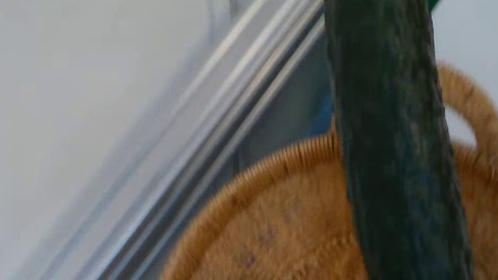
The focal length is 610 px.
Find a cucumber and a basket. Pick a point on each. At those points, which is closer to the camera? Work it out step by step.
Cucumber: at (400, 174), depth: about 16.0 cm
Basket: at (262, 236), depth: about 43.0 cm
Compare the depths: 16.0 < 43.0
Answer: cucumber
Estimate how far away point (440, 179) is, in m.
0.164
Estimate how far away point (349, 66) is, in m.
0.167
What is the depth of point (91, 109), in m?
0.560
